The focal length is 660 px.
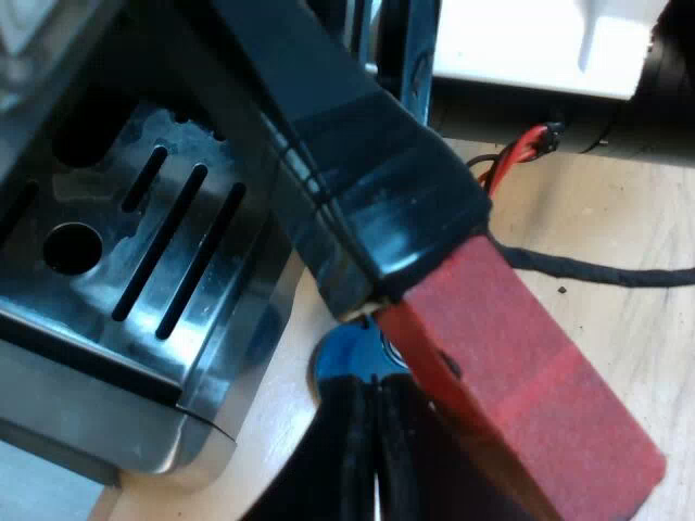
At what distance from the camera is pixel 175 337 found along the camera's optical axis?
0.741ft

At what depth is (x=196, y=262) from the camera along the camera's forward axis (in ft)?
0.776

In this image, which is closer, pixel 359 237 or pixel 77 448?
pixel 359 237

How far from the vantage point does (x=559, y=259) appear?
33.7 centimetres

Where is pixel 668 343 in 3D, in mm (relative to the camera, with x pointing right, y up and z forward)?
(157, -34, 335)

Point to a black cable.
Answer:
(608, 271)

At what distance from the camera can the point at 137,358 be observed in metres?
0.220

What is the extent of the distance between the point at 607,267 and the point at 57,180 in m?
0.261

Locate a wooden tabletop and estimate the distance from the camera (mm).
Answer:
(608, 228), 351 mm

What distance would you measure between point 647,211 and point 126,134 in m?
0.269

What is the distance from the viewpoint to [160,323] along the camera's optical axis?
0.226 metres

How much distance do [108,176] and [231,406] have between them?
94 mm

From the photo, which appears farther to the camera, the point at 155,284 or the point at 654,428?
the point at 654,428

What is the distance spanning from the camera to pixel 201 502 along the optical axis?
0.264m

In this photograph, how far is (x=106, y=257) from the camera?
22.9 centimetres

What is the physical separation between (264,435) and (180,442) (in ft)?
0.211

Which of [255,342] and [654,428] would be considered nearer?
[255,342]

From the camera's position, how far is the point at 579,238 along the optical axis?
345mm

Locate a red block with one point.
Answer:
(532, 380)

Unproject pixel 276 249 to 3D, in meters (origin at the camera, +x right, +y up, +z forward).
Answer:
(-0.030, 0.011, 0.248)
